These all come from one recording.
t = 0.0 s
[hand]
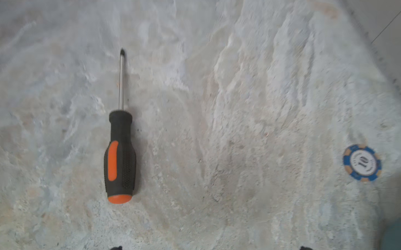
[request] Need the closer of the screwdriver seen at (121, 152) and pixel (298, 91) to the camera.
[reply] the screwdriver seen at (121, 152)
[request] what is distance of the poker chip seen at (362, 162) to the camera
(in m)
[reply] around 0.193 m
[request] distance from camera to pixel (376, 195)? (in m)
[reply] around 0.178 m
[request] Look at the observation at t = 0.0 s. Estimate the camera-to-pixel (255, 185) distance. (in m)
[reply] around 0.193 m
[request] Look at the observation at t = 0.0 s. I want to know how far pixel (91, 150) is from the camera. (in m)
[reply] around 0.229 m
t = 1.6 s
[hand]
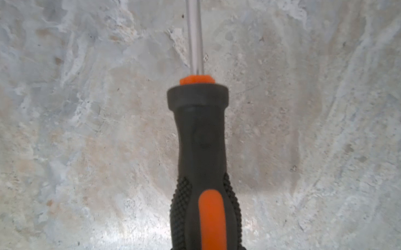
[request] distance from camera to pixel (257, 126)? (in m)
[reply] around 0.128 m
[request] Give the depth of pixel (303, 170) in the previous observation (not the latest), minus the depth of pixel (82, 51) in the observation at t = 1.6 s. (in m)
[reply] 0.062 m
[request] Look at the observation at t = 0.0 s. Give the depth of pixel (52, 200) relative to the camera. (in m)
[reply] around 0.210 m
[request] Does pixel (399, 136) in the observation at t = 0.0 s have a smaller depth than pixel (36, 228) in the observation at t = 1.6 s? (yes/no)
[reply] no
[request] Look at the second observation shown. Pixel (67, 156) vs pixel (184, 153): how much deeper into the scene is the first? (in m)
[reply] around 0.066 m
